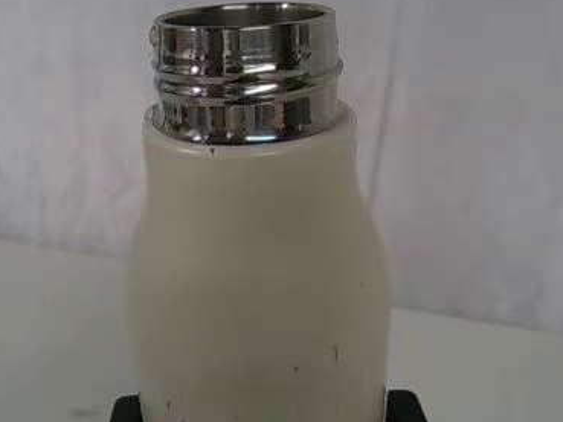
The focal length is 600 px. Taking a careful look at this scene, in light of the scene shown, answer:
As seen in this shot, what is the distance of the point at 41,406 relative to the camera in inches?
13.50

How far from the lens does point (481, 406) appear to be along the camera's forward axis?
0.341m

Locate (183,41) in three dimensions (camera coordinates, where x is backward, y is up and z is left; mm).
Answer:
(-113, 32, 19)

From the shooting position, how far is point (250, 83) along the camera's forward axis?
113 mm

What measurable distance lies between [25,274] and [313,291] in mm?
423

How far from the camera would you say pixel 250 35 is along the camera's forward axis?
0.110 m

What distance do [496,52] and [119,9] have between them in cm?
28.8

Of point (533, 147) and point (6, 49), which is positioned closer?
point (533, 147)

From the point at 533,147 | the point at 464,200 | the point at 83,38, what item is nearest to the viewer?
the point at 533,147

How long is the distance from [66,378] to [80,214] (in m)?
0.252

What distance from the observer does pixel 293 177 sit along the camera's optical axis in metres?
0.117

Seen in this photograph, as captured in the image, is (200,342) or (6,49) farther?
(6,49)

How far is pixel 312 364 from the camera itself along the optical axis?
0.131 m

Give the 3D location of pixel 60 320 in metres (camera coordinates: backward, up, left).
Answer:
(-0.423, -0.079, 0.160)

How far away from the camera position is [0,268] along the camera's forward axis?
49.4cm

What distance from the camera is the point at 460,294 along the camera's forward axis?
0.480 meters

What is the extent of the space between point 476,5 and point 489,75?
0.046 metres

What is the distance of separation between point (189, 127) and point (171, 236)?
2.3 centimetres

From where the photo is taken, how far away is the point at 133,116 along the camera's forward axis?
51.7 centimetres

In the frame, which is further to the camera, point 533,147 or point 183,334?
point 533,147

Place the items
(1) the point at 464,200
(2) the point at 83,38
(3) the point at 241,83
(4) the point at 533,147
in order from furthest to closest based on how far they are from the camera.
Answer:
(2) the point at 83,38, (1) the point at 464,200, (4) the point at 533,147, (3) the point at 241,83

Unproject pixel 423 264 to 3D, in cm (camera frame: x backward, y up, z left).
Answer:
(-47.8, -4.2, -11.0)
